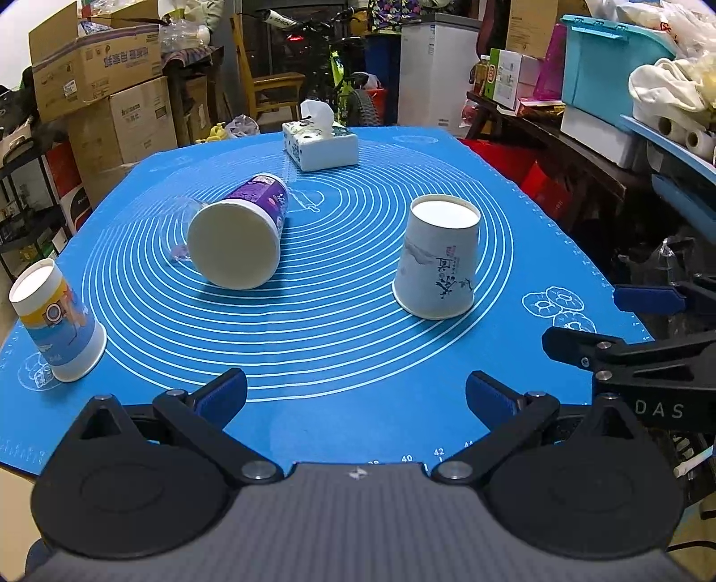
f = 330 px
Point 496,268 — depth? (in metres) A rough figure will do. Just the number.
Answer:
0.29
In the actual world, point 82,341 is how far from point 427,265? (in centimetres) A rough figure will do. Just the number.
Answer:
27
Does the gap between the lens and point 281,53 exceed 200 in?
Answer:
no
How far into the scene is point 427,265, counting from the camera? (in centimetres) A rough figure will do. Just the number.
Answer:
22
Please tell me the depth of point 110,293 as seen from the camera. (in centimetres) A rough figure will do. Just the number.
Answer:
27
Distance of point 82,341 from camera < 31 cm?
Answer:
yes
